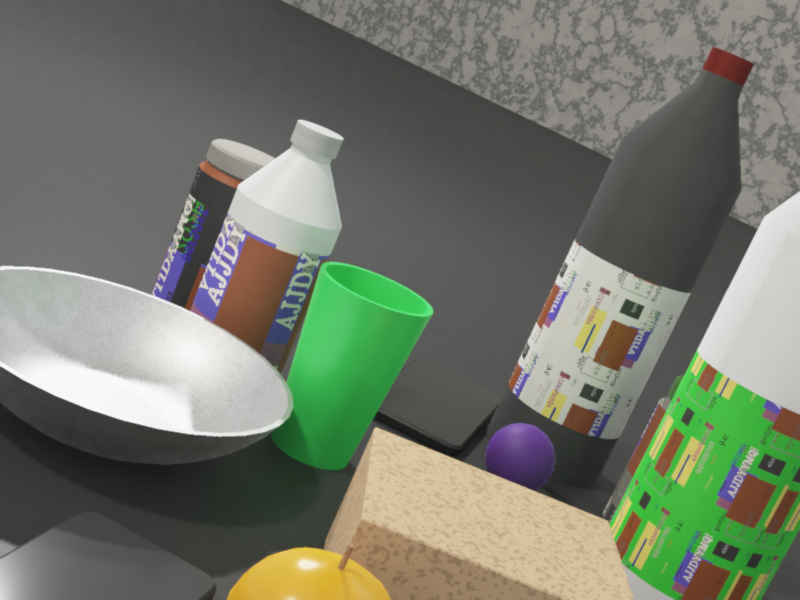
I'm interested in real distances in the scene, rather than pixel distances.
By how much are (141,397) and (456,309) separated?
1.826ft

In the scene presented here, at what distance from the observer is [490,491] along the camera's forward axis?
1.874ft

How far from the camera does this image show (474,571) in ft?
1.609

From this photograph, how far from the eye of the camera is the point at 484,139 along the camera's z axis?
300.9 centimetres

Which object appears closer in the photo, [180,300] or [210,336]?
[210,336]

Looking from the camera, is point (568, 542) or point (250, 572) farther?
point (568, 542)

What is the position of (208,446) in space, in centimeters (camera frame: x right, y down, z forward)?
(-9.1, 7.0, 56.7)

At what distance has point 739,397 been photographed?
59.1 centimetres

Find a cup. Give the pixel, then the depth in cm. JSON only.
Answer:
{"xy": [347, 361], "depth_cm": 66.3}

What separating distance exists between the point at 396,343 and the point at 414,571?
19.5 centimetres

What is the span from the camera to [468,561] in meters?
0.490

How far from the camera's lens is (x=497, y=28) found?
4.618m

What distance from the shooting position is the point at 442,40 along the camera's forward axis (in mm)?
4775

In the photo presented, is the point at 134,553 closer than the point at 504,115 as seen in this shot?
Yes

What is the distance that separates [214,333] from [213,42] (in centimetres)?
198.2

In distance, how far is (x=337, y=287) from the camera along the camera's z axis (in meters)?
0.657

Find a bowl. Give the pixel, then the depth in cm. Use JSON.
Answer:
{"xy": [129, 372], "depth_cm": 68.6}

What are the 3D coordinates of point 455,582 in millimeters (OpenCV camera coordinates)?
(23, 117, 492)

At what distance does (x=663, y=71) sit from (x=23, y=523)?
3.940 meters
